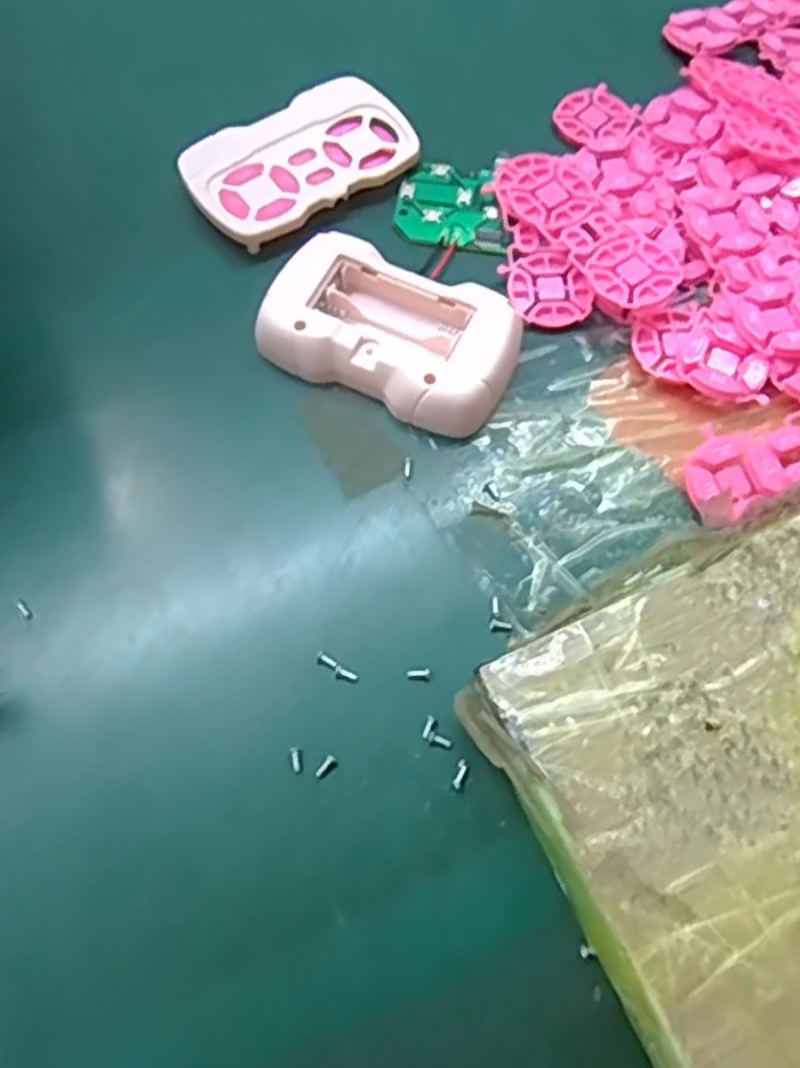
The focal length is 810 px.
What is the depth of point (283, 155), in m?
0.31
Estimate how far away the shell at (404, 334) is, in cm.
28.1
